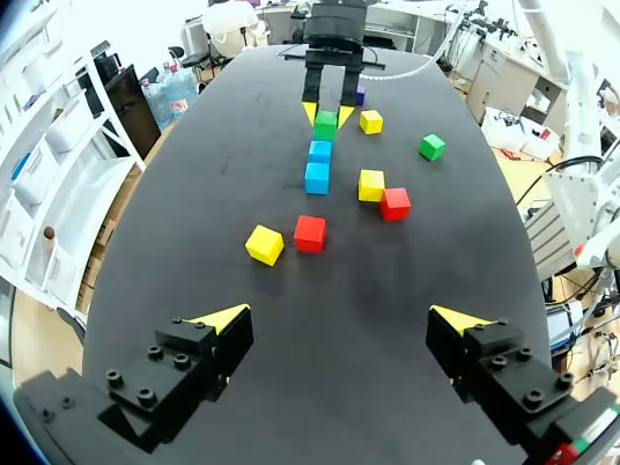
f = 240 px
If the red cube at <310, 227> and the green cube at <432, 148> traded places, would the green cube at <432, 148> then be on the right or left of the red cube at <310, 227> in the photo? left
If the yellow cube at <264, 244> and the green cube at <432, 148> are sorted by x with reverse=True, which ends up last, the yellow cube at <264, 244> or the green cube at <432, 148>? the yellow cube
